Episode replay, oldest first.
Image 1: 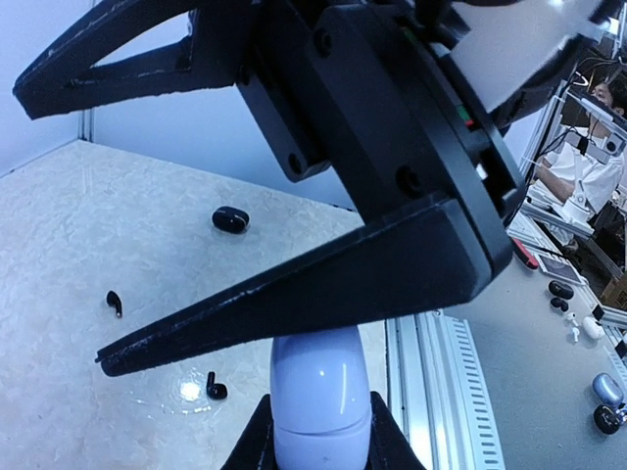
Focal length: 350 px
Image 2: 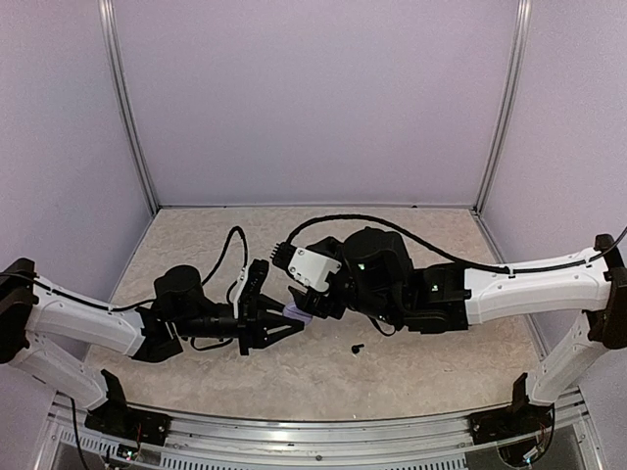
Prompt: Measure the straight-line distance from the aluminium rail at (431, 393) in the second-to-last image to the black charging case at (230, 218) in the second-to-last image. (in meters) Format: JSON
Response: {"estimate_m": 0.358}

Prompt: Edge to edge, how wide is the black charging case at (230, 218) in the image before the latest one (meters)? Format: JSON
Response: {"estimate_m": 0.039}

